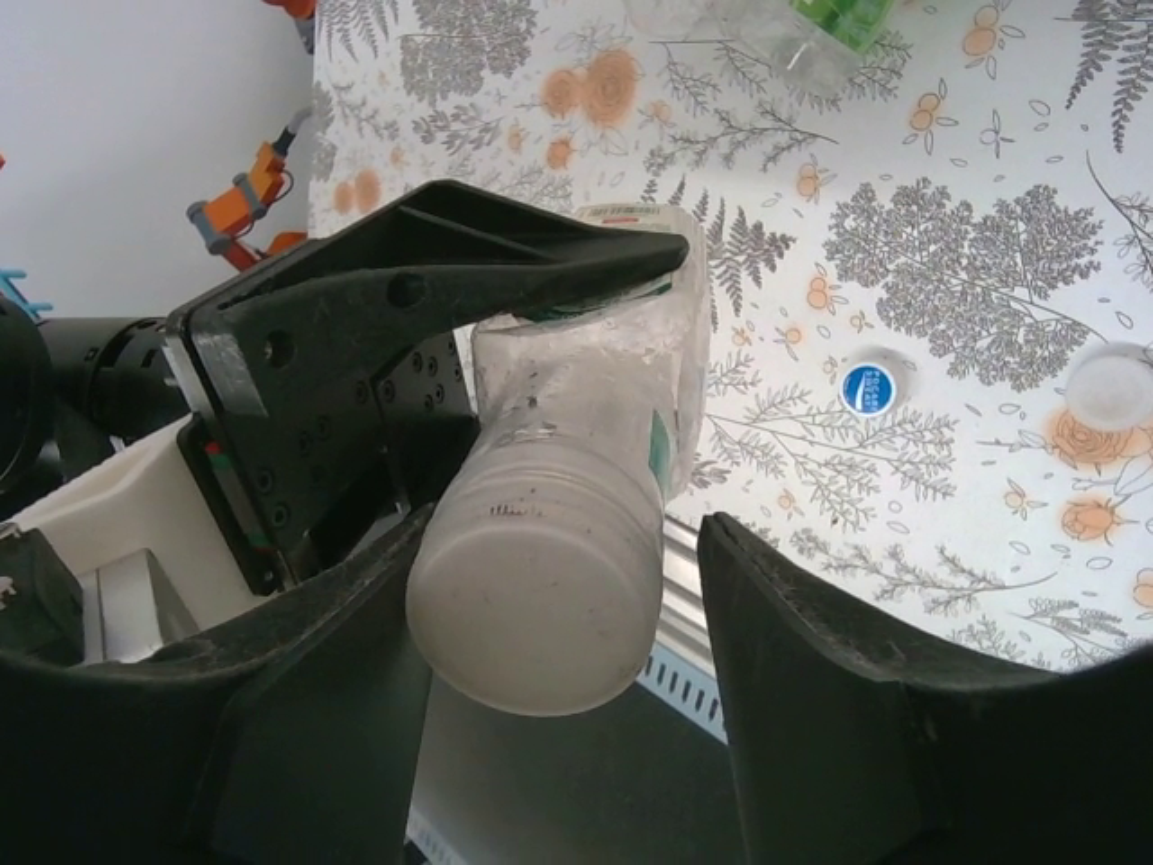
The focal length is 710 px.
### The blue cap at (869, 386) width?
2.6 cm

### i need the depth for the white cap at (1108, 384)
30.3 cm

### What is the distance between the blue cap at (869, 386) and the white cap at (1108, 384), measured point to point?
9.9 cm

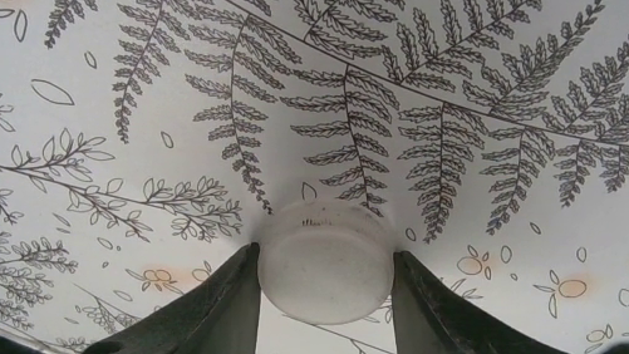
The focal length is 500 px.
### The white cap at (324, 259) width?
3.7 cm

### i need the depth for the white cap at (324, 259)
13.4 cm

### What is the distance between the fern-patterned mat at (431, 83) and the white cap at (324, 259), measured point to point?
5.4 cm

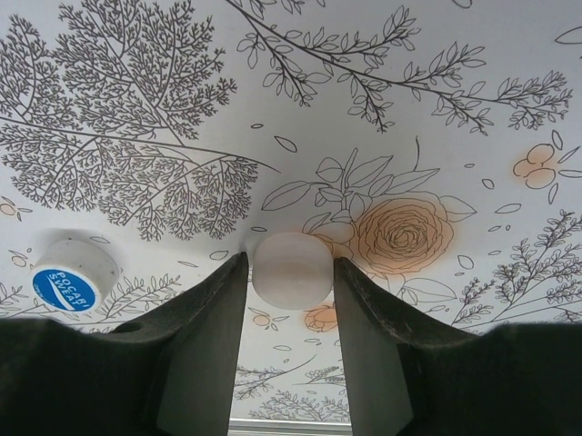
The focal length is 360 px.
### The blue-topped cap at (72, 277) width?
2.8 cm

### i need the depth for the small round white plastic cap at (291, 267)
13.8 cm

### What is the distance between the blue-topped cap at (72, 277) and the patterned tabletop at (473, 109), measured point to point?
15.6 cm

